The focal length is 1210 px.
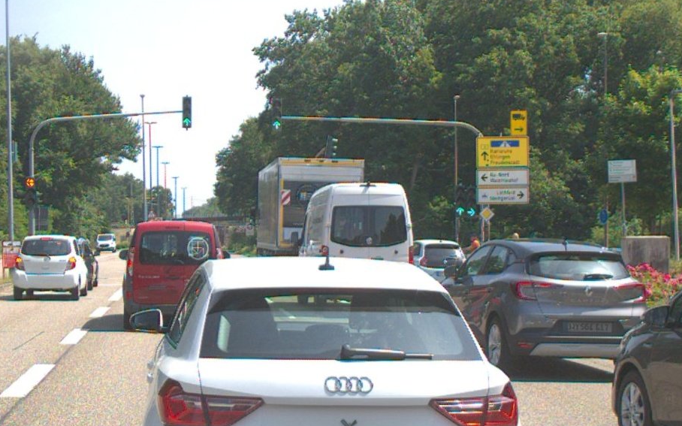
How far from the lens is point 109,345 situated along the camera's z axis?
56.1 feet

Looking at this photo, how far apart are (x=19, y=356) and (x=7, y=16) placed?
91.4 feet

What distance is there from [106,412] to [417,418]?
6136 mm

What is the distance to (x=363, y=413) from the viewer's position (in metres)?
4.90

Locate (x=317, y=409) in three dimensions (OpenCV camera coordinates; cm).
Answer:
(-10, 75, 489)

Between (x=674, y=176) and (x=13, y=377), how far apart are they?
3312 cm

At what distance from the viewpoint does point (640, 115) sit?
48.0 metres

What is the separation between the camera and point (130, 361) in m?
15.0

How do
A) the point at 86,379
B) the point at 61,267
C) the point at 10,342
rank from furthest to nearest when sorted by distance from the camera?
the point at 61,267 > the point at 10,342 > the point at 86,379

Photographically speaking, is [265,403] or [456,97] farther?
[456,97]

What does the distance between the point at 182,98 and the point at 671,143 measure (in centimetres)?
1767

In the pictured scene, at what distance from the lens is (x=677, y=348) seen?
8641mm

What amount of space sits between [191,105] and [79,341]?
2915cm

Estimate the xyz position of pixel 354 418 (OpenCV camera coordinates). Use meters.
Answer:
(0.05, 0.79, 4.89)

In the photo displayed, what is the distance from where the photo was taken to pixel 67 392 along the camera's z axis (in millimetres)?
11789

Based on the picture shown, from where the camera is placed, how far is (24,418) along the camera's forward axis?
10035mm

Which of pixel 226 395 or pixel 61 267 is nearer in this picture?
pixel 226 395

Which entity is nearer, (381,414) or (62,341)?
(381,414)

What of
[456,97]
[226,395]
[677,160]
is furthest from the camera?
[456,97]

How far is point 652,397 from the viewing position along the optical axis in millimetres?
9118

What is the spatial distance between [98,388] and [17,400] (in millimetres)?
1229

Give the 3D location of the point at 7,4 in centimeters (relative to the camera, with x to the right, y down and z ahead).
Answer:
(-1142, -681, 4077)

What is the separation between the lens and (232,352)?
496 centimetres
